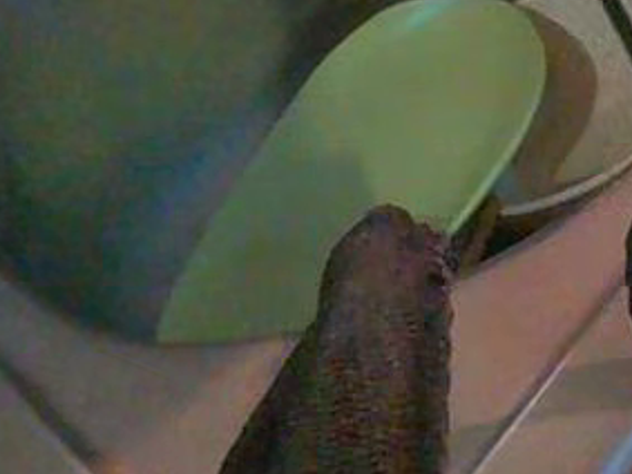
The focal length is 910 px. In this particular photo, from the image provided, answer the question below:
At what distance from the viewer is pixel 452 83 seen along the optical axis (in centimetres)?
43.0

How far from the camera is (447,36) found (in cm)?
45.2

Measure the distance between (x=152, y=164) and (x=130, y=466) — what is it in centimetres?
31.9

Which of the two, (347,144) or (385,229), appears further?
(347,144)

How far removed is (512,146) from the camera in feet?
1.183

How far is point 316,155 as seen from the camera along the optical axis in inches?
18.71

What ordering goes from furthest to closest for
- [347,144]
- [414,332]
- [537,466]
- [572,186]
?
[347,144]
[572,186]
[537,466]
[414,332]

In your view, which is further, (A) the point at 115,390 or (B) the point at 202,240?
(B) the point at 202,240

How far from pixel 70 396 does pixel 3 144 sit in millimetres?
243

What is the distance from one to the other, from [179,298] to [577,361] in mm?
322

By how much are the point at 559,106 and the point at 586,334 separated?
0.844 feet

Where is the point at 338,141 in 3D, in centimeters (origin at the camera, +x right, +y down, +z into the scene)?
(1.2, -4.9, 47.3)

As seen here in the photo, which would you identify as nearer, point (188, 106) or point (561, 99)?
point (561, 99)

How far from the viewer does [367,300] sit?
0.273 feet

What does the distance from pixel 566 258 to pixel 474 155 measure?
0.222 meters

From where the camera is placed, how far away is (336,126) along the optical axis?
48.2 cm

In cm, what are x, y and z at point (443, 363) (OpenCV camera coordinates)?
(1.2, 1.2, 8.2)

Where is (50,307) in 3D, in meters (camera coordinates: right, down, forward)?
(-0.062, 0.017, 0.230)

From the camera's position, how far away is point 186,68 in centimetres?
49.8

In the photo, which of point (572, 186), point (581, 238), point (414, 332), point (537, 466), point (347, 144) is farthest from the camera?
point (347, 144)

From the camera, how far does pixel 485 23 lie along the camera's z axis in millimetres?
429

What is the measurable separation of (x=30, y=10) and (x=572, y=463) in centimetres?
37.7

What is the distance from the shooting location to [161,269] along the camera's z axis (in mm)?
466
